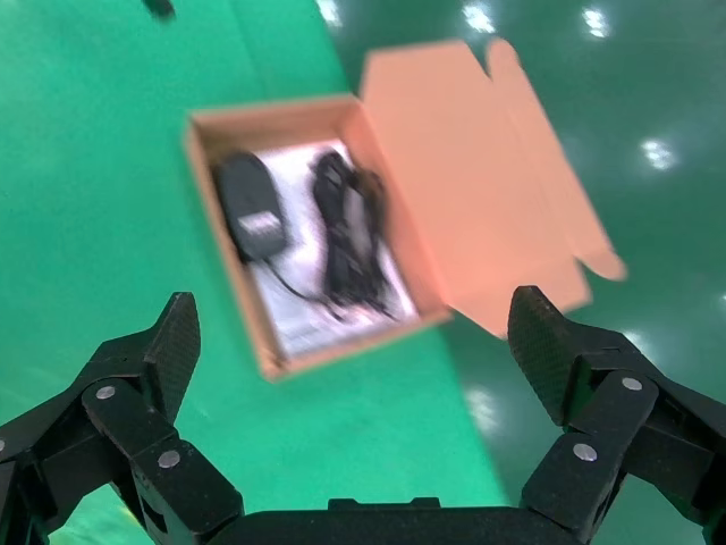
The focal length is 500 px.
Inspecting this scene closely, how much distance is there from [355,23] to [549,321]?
60.0cm

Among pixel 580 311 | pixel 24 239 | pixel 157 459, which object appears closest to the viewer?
pixel 157 459

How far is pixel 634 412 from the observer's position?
0.09 m

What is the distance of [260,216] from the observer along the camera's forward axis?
45.8cm

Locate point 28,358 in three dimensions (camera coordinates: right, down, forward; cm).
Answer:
(-25.3, 6.5, 35.2)

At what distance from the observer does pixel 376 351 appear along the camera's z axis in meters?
0.49

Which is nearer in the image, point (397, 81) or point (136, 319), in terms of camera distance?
point (136, 319)

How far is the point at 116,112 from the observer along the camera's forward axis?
0.45m

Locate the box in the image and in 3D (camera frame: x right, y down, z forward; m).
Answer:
(225, 239), at (-0.126, -0.030, 0.444)

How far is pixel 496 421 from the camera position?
52.3 cm

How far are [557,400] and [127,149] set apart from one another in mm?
440

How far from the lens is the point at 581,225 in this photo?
23.64 inches

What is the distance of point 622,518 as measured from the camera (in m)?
0.55

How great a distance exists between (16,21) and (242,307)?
342 millimetres

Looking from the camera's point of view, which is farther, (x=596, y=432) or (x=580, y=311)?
(x=580, y=311)

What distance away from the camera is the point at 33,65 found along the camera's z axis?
0.43 m

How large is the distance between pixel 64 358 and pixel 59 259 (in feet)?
0.27

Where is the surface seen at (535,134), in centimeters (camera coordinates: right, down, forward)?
(20.7, -16.6, 61.7)
